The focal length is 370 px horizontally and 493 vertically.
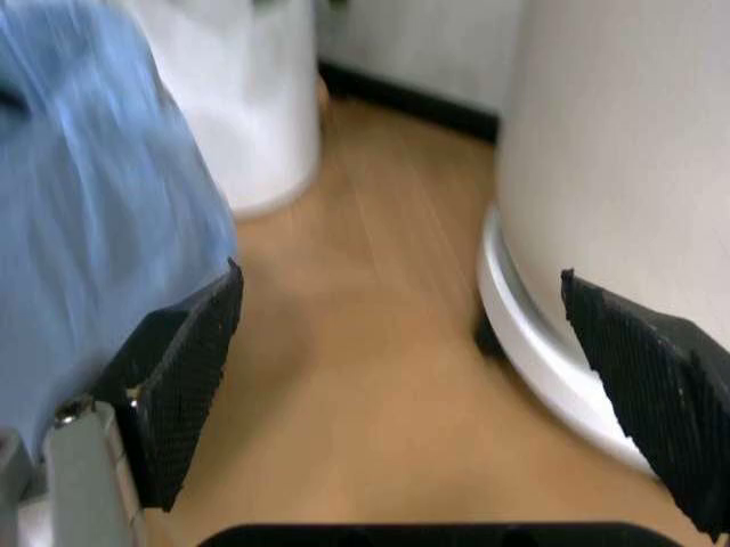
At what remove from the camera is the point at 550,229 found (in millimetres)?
368

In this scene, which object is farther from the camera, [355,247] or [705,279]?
[355,247]

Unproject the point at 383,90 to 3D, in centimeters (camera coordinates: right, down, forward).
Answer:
(6.1, -37.4, 98.9)

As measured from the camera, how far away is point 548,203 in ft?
1.189

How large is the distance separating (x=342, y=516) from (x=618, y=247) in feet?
1.153

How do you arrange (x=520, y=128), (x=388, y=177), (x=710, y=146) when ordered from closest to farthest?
(x=710, y=146), (x=520, y=128), (x=388, y=177)

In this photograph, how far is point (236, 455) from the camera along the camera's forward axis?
0.474m

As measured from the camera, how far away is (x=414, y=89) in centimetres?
94.7

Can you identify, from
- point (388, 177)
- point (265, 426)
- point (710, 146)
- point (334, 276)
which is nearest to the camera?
point (710, 146)

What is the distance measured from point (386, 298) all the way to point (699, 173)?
427 mm

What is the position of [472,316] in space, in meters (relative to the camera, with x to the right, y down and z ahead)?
(0.182, 0.049, 0.599)

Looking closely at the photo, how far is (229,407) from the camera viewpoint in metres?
0.512

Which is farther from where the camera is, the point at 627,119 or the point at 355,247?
the point at 355,247

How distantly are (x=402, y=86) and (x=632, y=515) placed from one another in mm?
822

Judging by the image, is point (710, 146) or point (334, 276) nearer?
point (710, 146)

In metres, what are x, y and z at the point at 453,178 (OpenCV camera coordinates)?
(0.208, -0.165, 0.829)

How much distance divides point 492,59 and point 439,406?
2.002ft

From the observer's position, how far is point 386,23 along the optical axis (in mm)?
920

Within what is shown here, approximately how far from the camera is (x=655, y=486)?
43.9cm

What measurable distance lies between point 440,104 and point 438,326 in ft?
1.673

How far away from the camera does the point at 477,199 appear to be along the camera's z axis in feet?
2.563

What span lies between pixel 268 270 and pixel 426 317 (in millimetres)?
287

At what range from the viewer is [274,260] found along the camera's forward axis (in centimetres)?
68.1
